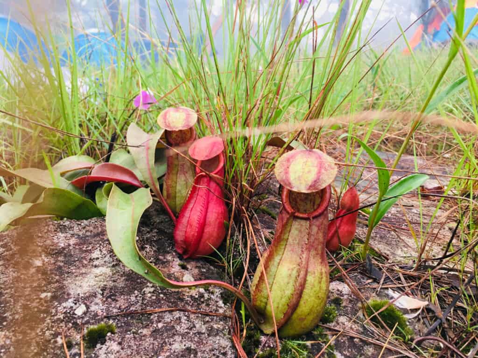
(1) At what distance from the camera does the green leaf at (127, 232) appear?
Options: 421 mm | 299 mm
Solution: 299 mm
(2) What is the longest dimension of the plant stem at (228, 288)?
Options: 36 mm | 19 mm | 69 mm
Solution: 69 mm
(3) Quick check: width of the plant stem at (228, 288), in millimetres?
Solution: 4 mm
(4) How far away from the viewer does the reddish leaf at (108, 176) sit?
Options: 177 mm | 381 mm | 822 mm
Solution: 381 mm
